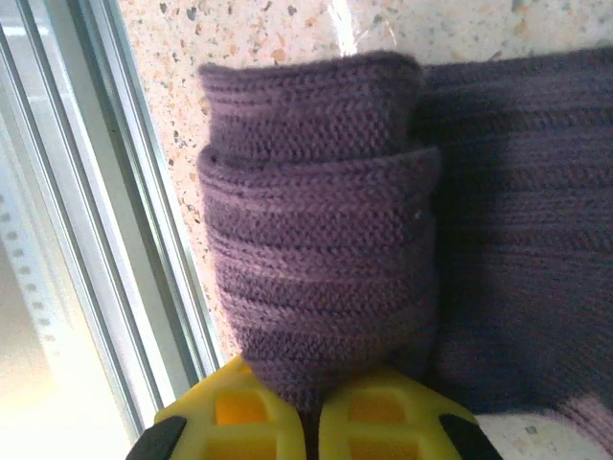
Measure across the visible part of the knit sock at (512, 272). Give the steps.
Real span ≈ 7.3 cm
Edges: (512, 60), (512, 408)
Span in pixels = 408 - 60 = 348 px
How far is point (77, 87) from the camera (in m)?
0.155
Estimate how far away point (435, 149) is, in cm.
6.2
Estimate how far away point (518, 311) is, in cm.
7.4
